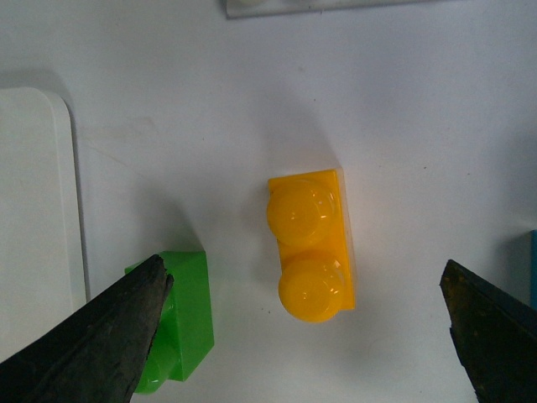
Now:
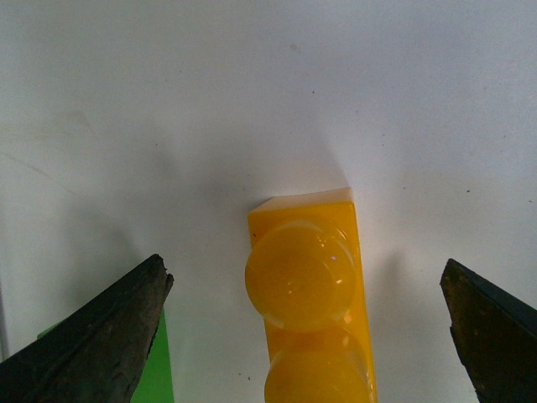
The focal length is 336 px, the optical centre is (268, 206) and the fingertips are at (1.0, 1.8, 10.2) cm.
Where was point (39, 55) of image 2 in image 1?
[120, 76]
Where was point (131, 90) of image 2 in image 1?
[185, 100]
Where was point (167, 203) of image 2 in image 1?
[210, 181]
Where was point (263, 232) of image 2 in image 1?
[278, 190]
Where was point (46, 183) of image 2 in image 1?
[122, 169]
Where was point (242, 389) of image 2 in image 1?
[264, 321]
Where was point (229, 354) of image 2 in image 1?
[254, 294]
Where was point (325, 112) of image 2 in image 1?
[322, 113]
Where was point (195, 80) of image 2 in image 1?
[231, 93]
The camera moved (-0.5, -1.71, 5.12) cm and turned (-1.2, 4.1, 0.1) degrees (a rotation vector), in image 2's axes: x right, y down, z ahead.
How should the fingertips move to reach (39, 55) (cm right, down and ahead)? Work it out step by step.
Match in image 1: (120, 76)
Lens distortion: small
Without the rotation = (120, 76) rotated by (1.2, -4.1, -0.1) degrees = (89, 63)
Shift in x = 89 - 39 = 50 px
Pixels from centre = 89 - 268 = -179 px
Depth = (focal length * move right - pixels from centre * move ahead) / shift = (336 * (-0.5) - (-179) * 5.12) / 50 = (-168 - (-916.48)) / 50 = 748.48 / 50 = 15.0 cm
Right of the camera ~ -10.4 cm
Down from the camera ~ -6.8 cm
From the fingertips = (right, down, depth) - fingertips = (-10.4, -6.8, 15.0) - (1.0, 1.8, 10.2) = (-11.4, -8.6, 4.8) cm
Is that point where the fingertips would close? no
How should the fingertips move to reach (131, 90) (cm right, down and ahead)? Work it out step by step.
Match in image 1: (185, 100)
Lens distortion: small
Without the rotation = (185, 100) rotated by (1.2, -4.1, -0.1) degrees = (158, 90)
Shift in x = 158 - 131 = 27 px
Pixels from centre = 158 - 268 = -110 px
Depth = (focal length * move right - pixels from centre * move ahead) / shift = (336 * (-0.5) - (-110) * 5.12) / 27 = (-168 - (-563.2)) / 27 = 395.2 / 27 = 14.6 cm
Right of the camera = (x - centre x) * depth / focal length = (131 - 268) * 14.6 / 336 = -6.0 cm
Down from the camera = (y - centre y) * depth / focal length = (90 - 206) * 14.6 / 336 = -5.0 cm
From the fingertips = (right, down, depth) - fingertips = (-6.0, -5.0, 14.6) - (1.0, 1.8, 10.2) = (-7.0, -6.8, 4.4) cm
Is that point where the fingertips would close? no
